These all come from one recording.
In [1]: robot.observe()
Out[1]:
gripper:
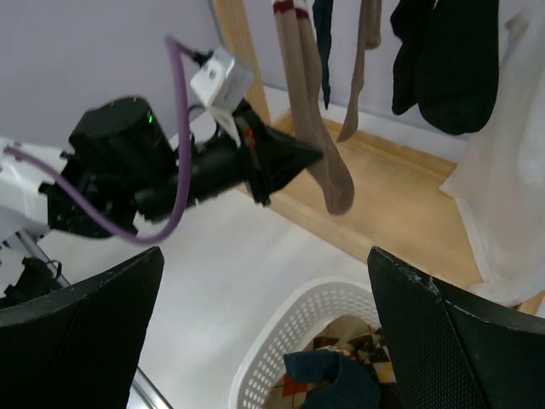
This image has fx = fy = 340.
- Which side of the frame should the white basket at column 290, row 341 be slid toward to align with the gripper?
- left
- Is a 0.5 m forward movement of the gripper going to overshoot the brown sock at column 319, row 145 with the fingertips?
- yes
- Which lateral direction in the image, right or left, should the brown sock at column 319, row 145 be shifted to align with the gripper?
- left
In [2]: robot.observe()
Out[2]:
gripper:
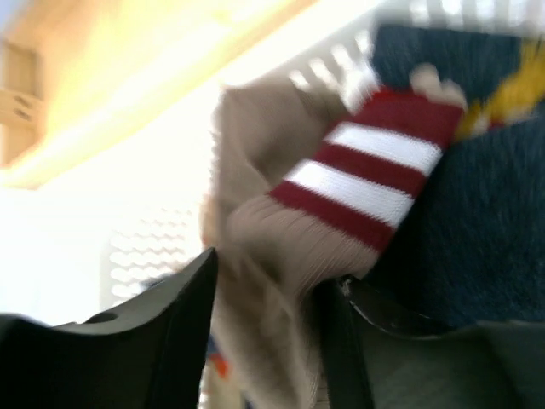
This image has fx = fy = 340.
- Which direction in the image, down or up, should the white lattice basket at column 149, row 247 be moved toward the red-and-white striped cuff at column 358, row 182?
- up
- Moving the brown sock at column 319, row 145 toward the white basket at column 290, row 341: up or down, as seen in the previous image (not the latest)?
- down
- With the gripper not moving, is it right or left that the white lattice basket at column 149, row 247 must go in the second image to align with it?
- right
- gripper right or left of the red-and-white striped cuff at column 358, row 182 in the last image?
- left
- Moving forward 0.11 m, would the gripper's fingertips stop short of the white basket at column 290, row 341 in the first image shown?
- no
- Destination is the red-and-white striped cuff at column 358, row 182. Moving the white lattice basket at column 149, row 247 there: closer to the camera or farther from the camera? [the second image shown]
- closer
